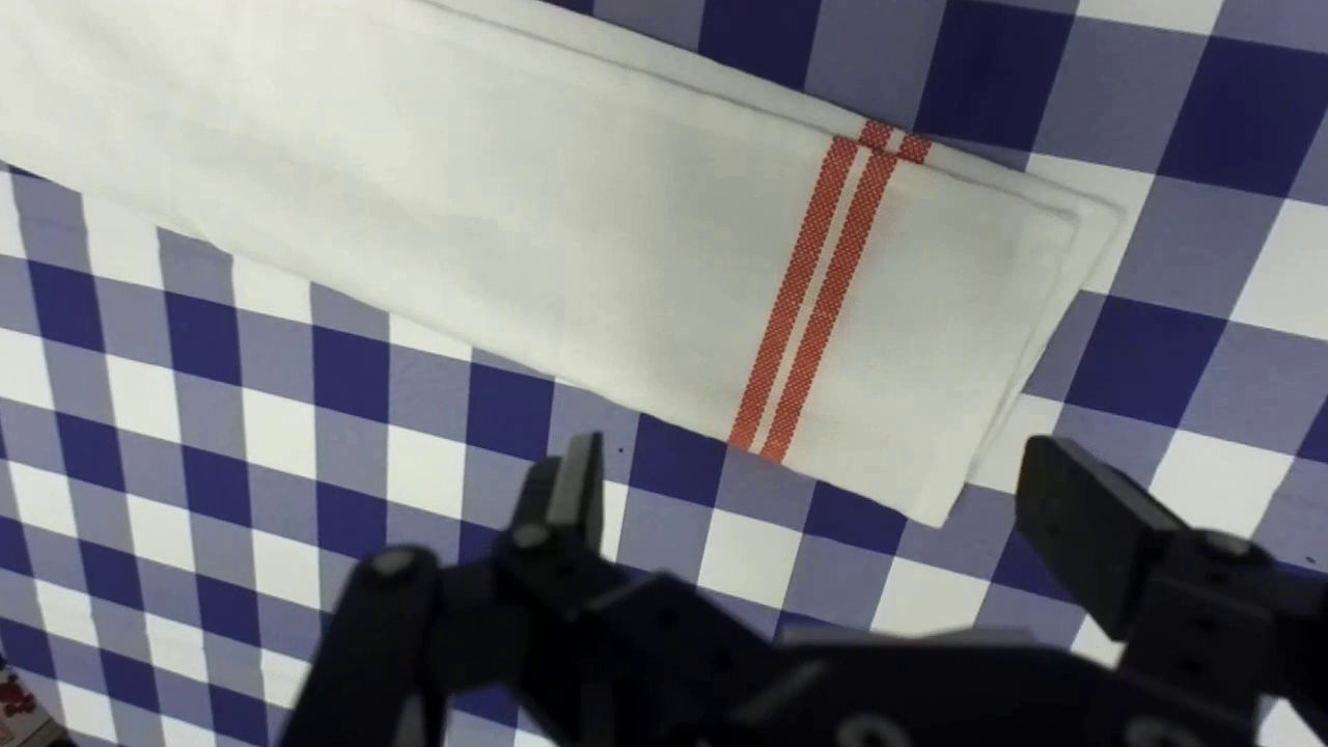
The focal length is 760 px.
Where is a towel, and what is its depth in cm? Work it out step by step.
Pixel: (717, 260)
Endpoints: (461, 338), (574, 48)
Size in pixels = √((574 - 461)² + (338 - 48)²) = 311 px
Physical size ≈ 13.2 cm
Depth = focal length × physical size / size in pixels = 760 × 13.2 / 311 = 32.3 cm
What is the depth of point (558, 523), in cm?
12.0
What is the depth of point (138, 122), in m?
0.334
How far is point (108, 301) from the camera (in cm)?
38.2
